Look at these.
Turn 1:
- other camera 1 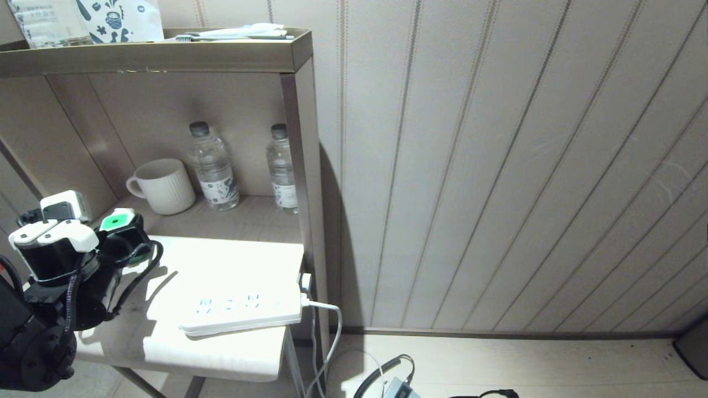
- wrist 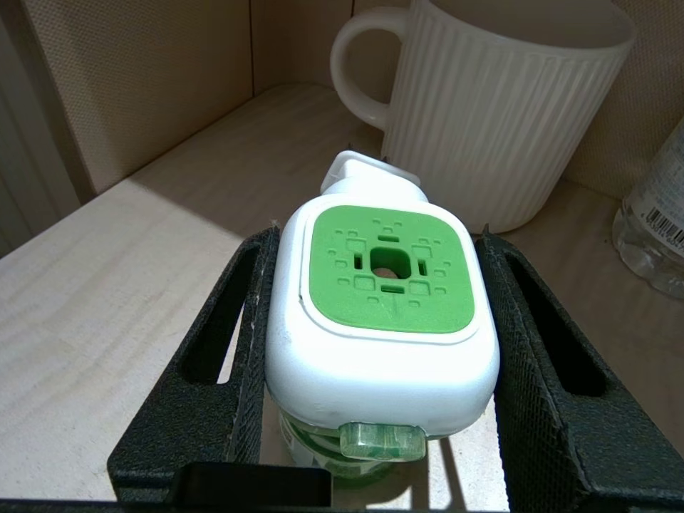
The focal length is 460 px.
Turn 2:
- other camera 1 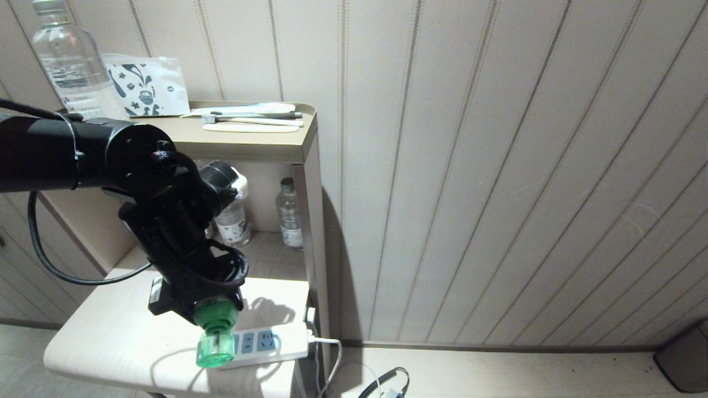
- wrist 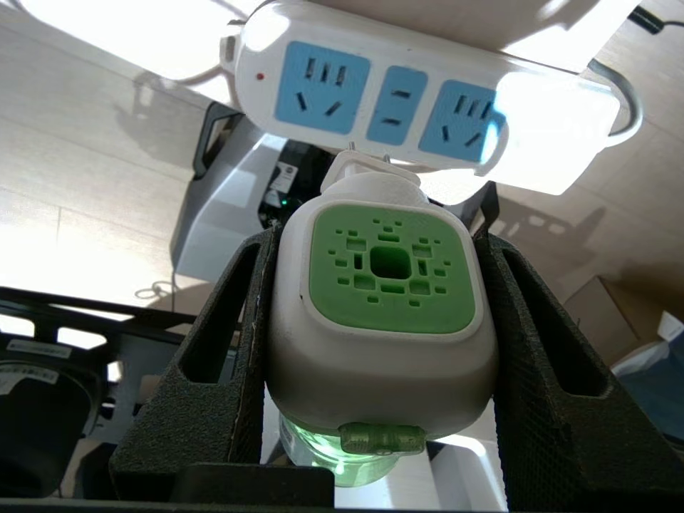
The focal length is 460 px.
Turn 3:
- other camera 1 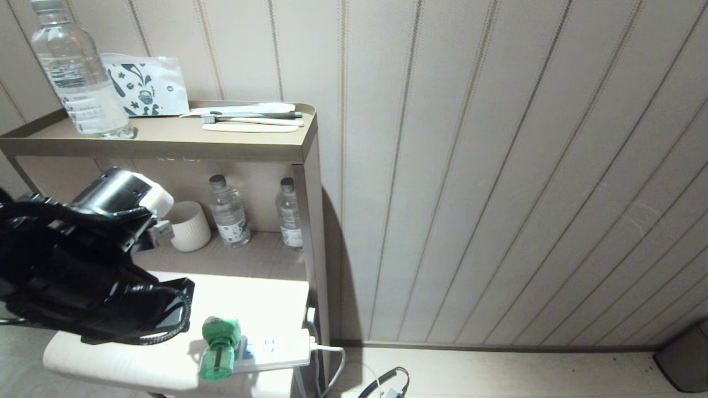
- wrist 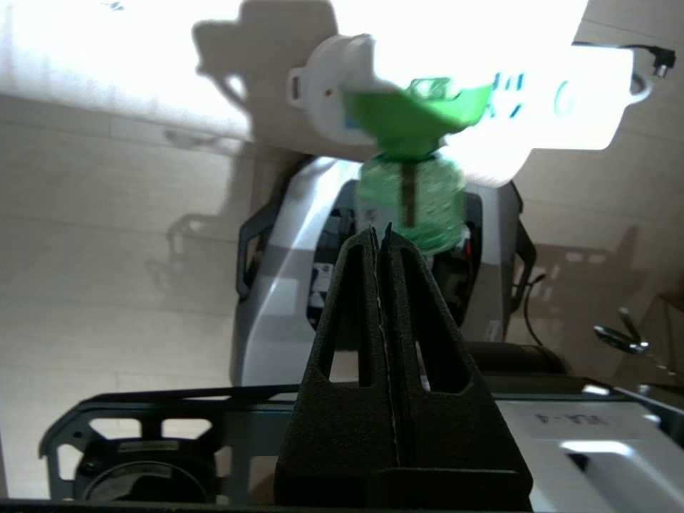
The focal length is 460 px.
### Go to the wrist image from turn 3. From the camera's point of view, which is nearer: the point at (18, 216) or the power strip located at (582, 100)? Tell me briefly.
The power strip located at (582, 100) is closer to the camera.

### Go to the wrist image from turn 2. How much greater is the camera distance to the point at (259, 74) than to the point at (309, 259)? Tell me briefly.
Close to 9.8 cm.

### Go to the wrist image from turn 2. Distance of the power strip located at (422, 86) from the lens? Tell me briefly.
Roughly 20.8 cm.

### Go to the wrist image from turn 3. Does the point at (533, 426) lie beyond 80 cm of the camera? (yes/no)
No.

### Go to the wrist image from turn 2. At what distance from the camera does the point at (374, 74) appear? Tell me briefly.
It's about 20.4 cm away.

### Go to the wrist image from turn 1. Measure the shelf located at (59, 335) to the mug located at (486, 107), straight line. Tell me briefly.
About 17.5 cm, straight-line.

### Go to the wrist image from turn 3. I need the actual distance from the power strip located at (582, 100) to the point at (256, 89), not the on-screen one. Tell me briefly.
Roughly 18.3 cm in a straight line.

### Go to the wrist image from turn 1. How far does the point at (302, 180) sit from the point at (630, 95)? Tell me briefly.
About 16.6 cm apart.

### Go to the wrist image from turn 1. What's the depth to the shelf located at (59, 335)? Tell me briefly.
The depth is 16.5 cm.

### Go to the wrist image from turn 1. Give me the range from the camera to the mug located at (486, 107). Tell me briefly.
I'd estimate 16.7 cm.

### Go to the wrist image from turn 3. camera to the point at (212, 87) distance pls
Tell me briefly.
27.0 cm from the camera.

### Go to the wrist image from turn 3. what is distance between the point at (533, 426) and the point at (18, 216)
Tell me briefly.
Best guess: 109.3 cm.

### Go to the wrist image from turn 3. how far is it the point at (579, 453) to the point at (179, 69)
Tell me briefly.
About 39.1 cm apart.

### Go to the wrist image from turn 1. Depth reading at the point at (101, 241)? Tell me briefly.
19.7 cm, roughly.

